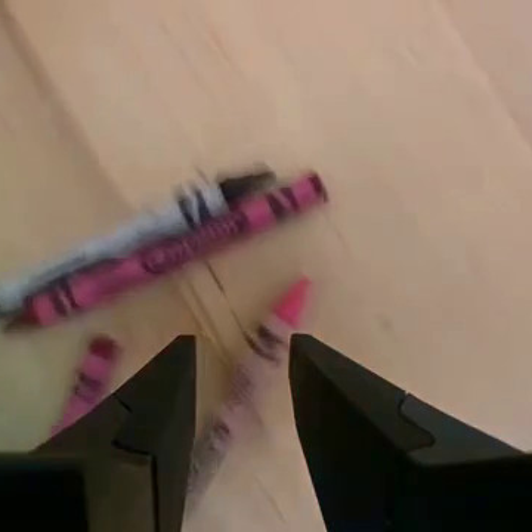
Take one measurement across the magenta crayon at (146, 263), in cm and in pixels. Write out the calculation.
Real size ≈ 8.5 cm
Edge pixels: (16, 319), (323, 188)
Size in the image = sqrt((323 - 16)^2 + (319 - 188)^2) = 334 px
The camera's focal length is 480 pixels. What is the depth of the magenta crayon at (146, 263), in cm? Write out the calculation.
Distance from the camera = focal length * real size / size in the image = 480 * 8.5 / 334 = 12.2 cm
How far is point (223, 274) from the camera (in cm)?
12.5
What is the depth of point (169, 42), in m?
0.122
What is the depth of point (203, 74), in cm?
12.2
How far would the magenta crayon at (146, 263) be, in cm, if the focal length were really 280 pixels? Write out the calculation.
Distance from the camera = focal length * real size / size in the image = 280 * 8.5 / 334 = 7.1 cm
